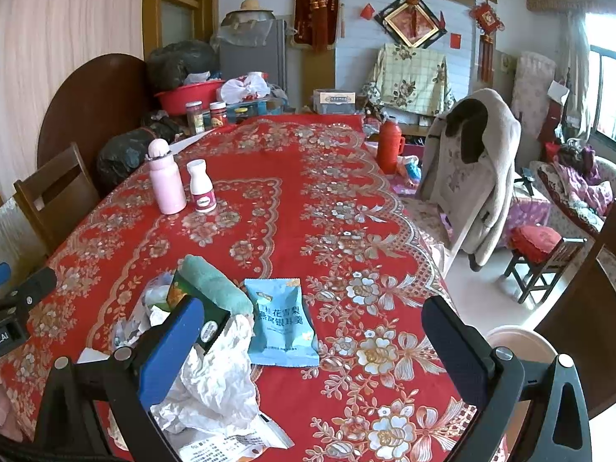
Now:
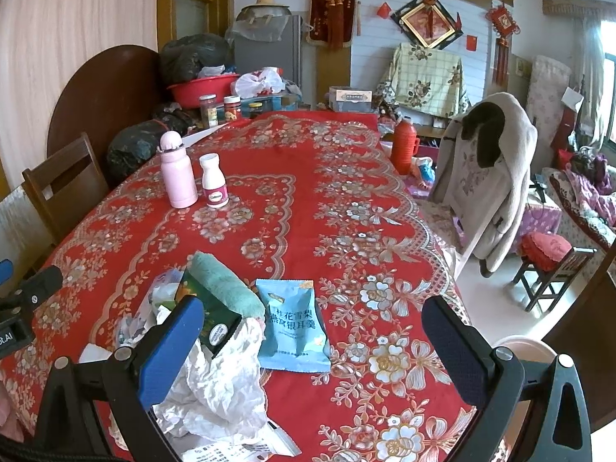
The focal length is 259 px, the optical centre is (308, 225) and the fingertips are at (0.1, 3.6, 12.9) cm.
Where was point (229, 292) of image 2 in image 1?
[219, 291]
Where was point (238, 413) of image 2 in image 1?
[230, 406]
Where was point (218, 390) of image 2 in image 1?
[211, 385]
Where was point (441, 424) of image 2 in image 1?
[432, 413]
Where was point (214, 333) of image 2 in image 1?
[205, 330]
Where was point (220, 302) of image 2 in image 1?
[210, 301]
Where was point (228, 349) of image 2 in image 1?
[219, 345]
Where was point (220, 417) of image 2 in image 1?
[214, 412]
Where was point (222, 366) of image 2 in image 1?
[213, 362]
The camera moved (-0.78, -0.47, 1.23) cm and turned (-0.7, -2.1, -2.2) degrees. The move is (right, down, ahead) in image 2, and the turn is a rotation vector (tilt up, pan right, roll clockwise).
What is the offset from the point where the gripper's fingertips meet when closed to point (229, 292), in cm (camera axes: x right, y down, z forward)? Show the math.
In image 1: (219, 291)
Lens distortion: small
Without the rotation = (219, 291) rotated by (0.7, 2.1, 2.2) degrees = (227, 284)
Shift in y = 284 − 292 = -8 px, too small to triangulate
Estimated depth ≈ 25.2 cm
Right of the camera ≈ -8.1 cm
Down from the camera ≈ 6.9 cm
Offset = (right, down, depth) − fingertips = (-8.1, 6.9, 25.2) − (0.1, 3.6, 12.9) = (-8.2, 3.3, 12.3) cm
Between the fingers? no
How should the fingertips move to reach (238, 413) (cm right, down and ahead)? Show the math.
In image 1: (230, 406)
Lens distortion: too large to triangulate
Estimated depth ≈ 16.6 cm
Right of the camera ≈ -5.8 cm
Down from the camera ≈ 15.5 cm
Offset = (right, down, depth) − fingertips = (-5.8, 15.5, 16.6) − (0.1, 3.6, 12.9) = (-5.9, 11.9, 3.7) cm
Between the fingers? no
